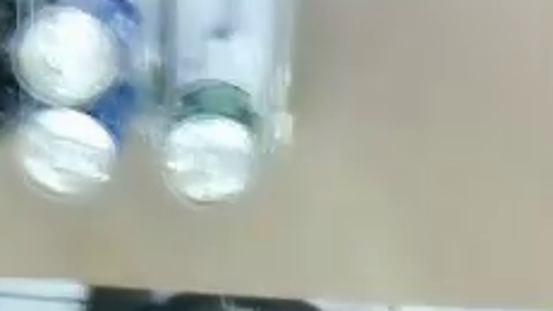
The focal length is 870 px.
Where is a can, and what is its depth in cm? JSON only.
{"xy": [80, 44], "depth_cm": 42.9}
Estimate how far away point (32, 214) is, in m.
0.625
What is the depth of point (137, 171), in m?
0.604
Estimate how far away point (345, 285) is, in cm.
62.5
